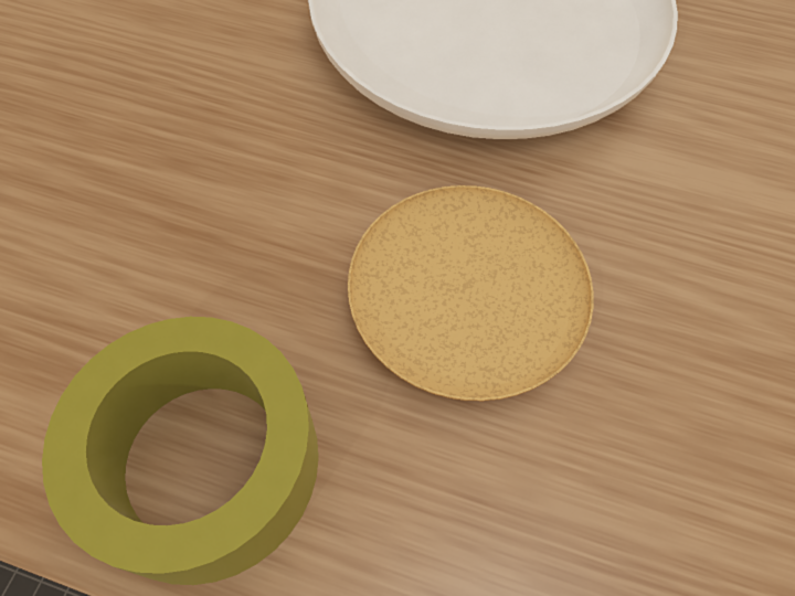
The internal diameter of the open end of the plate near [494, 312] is 13.1 centimetres.
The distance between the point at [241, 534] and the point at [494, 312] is 17.5 centimetres.
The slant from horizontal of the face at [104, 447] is 90 degrees.
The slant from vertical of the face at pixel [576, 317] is 58 degrees.
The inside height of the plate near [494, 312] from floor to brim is 1.0 centimetres.
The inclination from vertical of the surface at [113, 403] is 0 degrees.
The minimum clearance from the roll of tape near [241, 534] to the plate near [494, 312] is 4.2 centimetres.
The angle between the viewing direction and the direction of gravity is 28 degrees.
